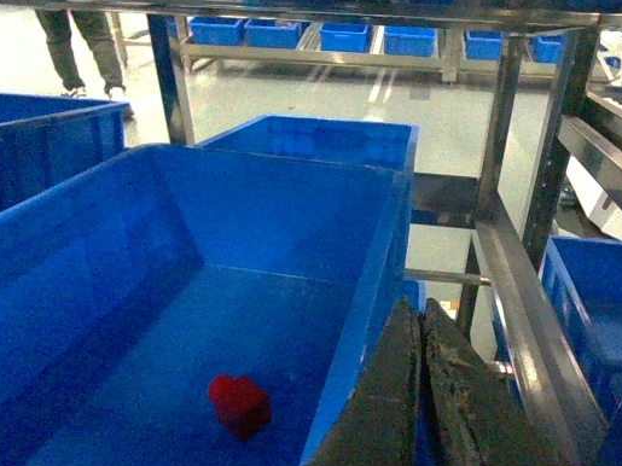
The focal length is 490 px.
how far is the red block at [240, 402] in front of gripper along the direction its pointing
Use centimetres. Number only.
18.7

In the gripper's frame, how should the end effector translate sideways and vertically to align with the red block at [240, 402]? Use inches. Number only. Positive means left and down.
(4.8, 10.9)

